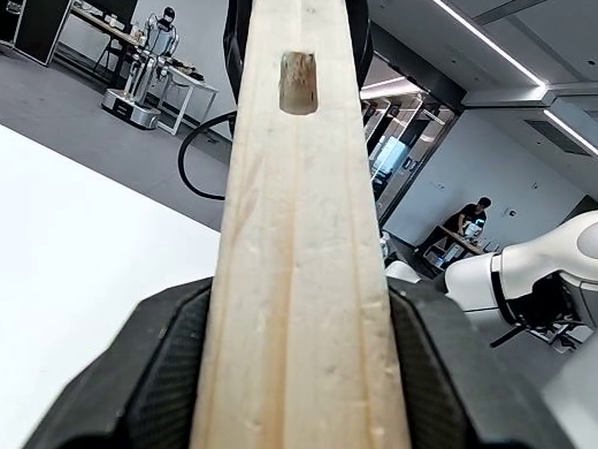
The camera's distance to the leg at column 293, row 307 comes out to 7.3 cm.
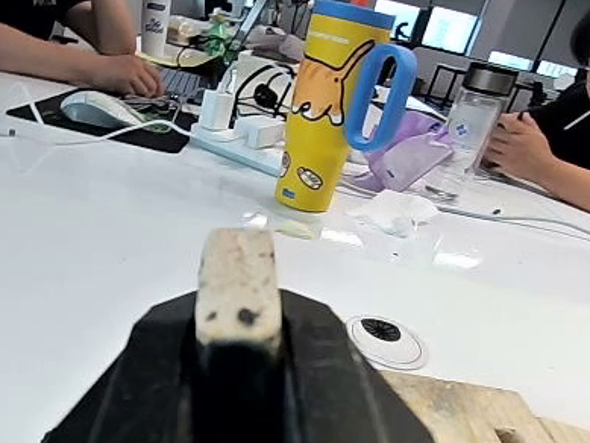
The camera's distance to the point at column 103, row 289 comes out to 29.1 cm.
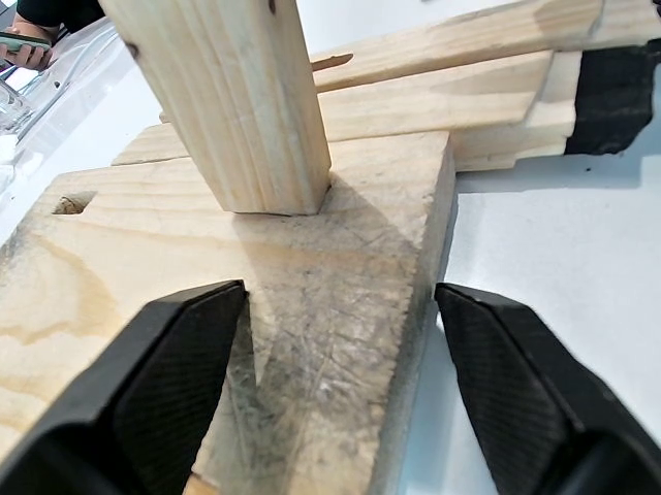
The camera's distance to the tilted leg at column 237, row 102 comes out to 8.7 cm.
